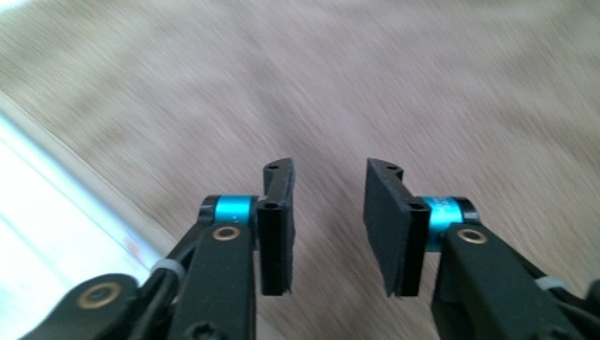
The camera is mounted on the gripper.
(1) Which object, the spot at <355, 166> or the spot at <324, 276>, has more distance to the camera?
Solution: The spot at <355, 166>
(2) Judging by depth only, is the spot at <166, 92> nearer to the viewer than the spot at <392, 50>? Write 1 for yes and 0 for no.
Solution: 1
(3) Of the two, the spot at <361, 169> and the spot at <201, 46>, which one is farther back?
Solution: The spot at <201, 46>
